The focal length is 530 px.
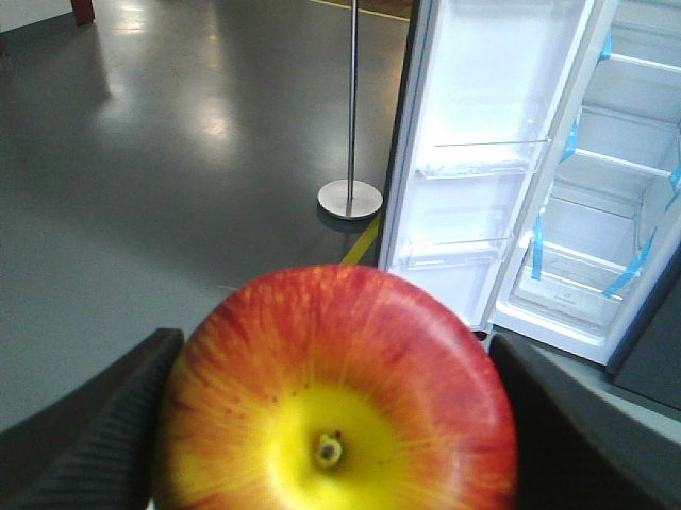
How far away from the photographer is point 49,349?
1558mm

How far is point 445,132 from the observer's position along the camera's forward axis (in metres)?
1.147

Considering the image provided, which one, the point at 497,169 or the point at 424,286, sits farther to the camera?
the point at 424,286

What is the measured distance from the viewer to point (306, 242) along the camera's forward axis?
199.7cm

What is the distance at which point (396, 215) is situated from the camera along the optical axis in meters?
1.247

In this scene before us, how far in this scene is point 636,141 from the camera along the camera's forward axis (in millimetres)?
1627

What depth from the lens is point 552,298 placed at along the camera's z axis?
1590mm

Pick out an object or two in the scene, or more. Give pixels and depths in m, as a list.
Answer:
- apple (336,393): 0.091 m

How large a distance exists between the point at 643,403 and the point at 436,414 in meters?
1.723

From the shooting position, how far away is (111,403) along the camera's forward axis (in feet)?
0.269

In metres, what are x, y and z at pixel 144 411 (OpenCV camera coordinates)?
(-0.033, 0.030, 0.090)

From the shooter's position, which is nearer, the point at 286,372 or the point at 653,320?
the point at 286,372

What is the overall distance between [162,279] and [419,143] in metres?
1.086

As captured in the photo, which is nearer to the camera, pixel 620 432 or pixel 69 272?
pixel 620 432

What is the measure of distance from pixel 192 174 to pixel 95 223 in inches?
18.57

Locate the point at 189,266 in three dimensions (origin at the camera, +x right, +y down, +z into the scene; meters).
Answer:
(-0.528, 0.100, 1.865)

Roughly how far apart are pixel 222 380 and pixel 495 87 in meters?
1.129

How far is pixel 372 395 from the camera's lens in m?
0.090
